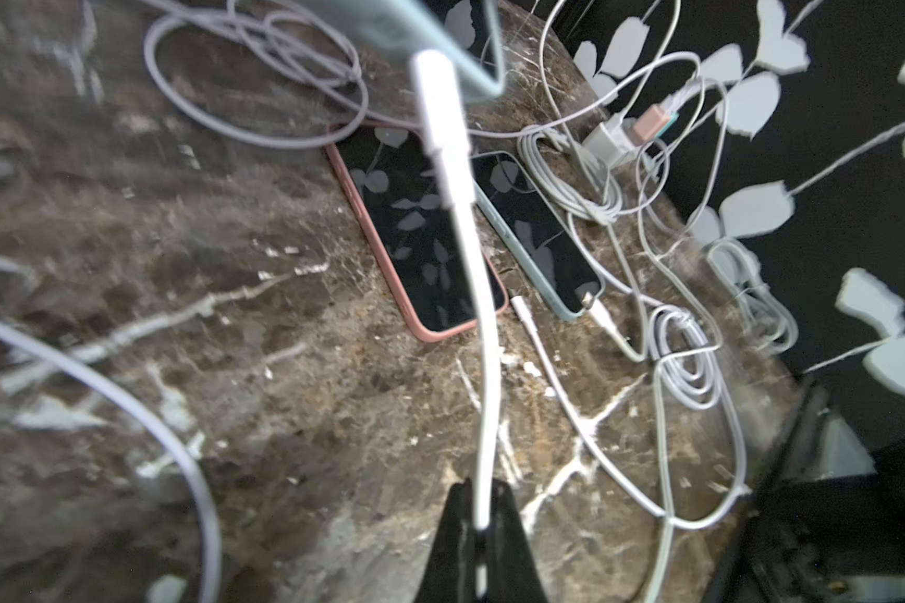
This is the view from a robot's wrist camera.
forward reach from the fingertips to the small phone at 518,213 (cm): 22.7
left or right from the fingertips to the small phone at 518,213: right
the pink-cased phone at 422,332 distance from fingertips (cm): 10.8
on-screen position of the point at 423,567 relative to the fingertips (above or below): below
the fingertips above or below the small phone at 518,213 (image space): below
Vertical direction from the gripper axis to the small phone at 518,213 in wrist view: up
